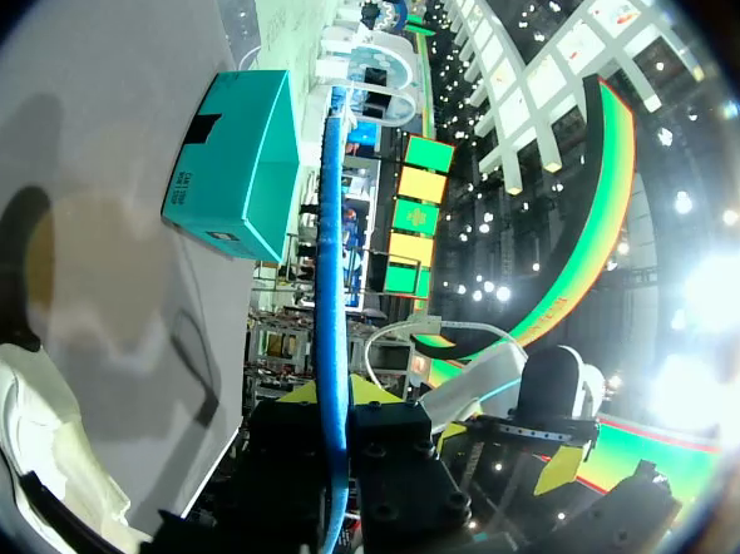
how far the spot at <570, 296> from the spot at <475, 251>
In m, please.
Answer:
3.181 m.
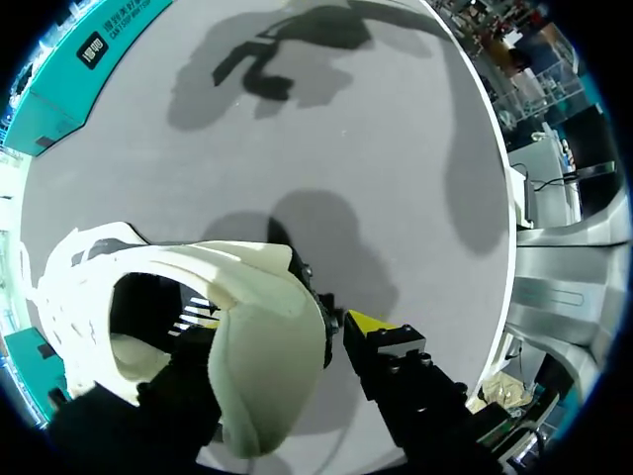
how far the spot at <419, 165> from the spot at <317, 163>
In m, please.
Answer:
0.099 m.
